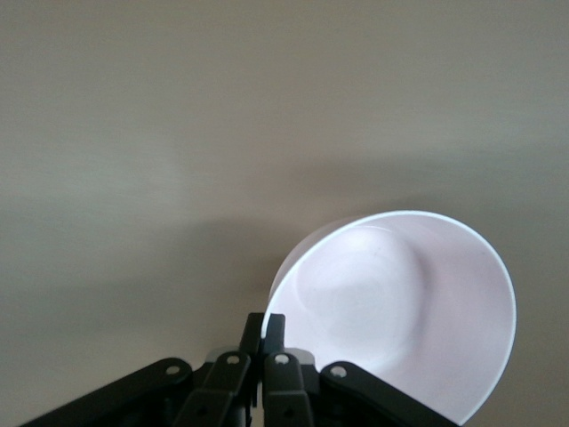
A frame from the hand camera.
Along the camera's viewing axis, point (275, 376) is 11 centimetres out.
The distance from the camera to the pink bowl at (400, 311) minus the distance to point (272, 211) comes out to -5 centimetres.
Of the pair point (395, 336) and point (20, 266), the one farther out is point (20, 266).
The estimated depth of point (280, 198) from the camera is 29 centimetres.
